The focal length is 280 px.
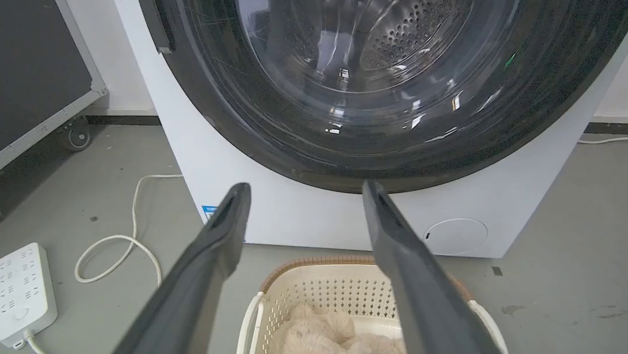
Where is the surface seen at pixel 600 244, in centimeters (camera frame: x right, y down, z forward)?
(63.8, 15.0, 59.9)

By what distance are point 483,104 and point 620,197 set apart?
0.72 m

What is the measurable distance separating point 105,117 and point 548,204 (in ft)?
5.01

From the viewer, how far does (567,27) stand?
0.855ft

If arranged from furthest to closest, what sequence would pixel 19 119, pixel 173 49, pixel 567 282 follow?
1. pixel 19 119
2. pixel 567 282
3. pixel 173 49

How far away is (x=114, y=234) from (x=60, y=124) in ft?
1.57

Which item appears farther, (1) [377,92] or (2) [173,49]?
(1) [377,92]

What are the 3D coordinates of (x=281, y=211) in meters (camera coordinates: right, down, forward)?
(-0.062, 0.066, 0.531)

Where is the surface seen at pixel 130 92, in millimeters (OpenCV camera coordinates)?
(-690, -317, 1037)

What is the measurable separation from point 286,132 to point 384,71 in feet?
0.53

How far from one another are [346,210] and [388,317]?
0.20m

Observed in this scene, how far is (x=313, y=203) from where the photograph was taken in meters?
0.51

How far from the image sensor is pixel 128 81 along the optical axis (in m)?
1.01

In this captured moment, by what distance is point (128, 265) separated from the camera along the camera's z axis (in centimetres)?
62.0

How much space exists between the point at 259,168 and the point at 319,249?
0.24 metres

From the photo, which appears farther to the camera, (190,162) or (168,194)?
(168,194)

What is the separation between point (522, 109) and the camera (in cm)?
31.0

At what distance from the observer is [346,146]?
384 millimetres

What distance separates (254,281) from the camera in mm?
570

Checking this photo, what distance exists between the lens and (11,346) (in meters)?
0.49

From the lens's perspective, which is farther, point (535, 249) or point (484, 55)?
point (535, 249)

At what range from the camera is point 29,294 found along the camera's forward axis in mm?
546

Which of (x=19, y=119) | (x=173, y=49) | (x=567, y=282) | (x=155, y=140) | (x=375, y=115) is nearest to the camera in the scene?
(x=173, y=49)
